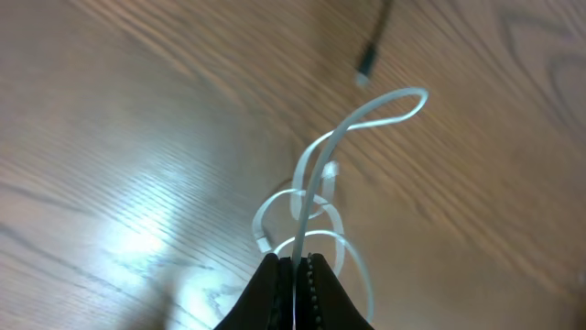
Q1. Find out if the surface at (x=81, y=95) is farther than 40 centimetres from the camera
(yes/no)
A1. no

